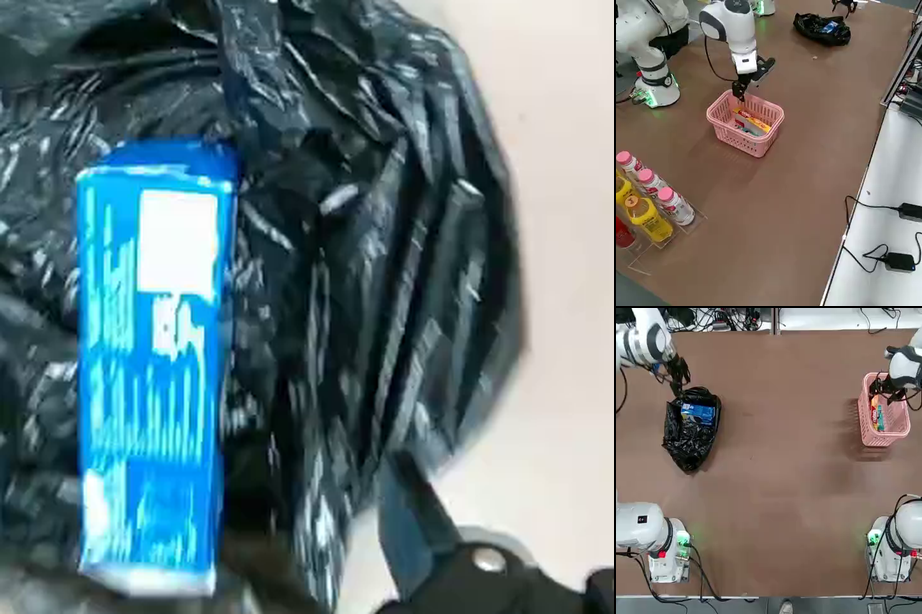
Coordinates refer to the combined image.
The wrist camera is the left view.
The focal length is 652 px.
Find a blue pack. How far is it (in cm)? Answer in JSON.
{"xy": [161, 360], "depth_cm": 24.2}
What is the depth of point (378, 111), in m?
0.233
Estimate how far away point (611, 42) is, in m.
0.248
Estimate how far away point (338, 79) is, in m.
0.231
